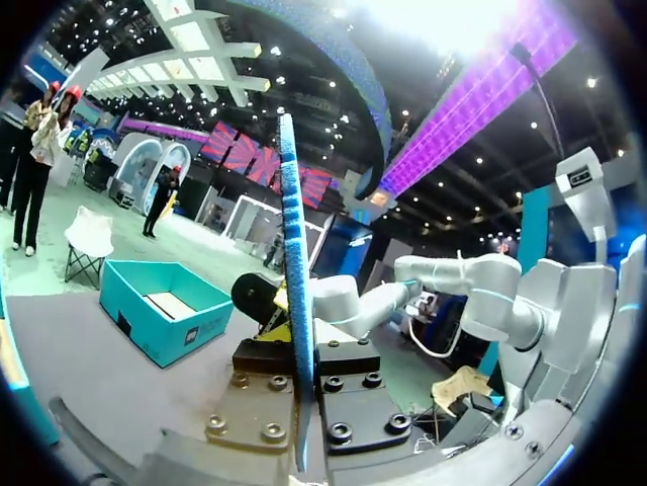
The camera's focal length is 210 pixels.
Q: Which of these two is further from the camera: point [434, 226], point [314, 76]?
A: Point [434, 226]
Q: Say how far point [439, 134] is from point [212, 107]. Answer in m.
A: 7.11 m
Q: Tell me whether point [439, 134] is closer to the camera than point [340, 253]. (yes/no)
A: Yes
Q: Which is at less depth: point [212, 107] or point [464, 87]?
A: Point [464, 87]
